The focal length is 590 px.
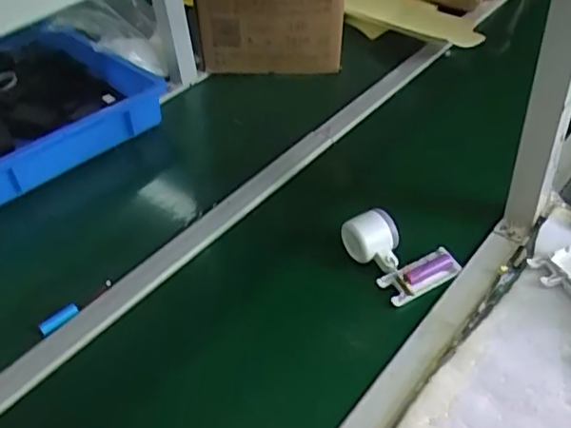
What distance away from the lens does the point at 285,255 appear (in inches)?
31.89

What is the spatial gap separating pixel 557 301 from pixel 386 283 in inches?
7.61

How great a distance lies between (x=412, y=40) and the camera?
116.3 cm

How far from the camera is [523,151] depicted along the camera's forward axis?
0.93 m

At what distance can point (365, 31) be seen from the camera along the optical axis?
4.214 ft

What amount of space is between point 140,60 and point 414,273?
2.191 ft

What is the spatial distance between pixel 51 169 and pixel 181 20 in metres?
0.37

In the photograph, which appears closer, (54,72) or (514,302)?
(514,302)

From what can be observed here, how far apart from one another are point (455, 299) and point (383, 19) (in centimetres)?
72.0

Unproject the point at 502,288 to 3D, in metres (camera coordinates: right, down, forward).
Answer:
(0.258, 0.089, 0.707)

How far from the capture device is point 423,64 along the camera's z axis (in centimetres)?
115.1

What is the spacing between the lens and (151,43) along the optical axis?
117.0 centimetres

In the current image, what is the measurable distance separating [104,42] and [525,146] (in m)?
0.76

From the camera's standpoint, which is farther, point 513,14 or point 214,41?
point 513,14

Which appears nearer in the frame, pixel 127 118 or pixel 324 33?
pixel 127 118

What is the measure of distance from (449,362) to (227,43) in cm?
73.8

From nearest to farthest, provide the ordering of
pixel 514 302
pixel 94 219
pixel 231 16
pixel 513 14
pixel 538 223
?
pixel 514 302
pixel 538 223
pixel 94 219
pixel 231 16
pixel 513 14

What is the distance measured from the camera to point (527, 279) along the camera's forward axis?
2.319ft

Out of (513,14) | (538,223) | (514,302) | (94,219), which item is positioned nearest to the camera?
(514,302)

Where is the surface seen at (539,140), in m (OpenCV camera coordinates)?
(0.391, -0.114, 0.914)

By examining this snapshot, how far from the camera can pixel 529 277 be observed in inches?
27.89

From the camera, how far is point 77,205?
94.9 cm

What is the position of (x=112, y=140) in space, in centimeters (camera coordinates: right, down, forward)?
(-28.5, -12.2, 97.9)
